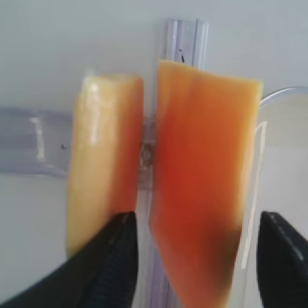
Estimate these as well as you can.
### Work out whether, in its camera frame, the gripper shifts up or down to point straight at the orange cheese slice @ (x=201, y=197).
Up.

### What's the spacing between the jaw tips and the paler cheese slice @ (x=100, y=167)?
4.2 cm.

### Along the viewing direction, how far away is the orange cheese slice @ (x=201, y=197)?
11.9 cm.

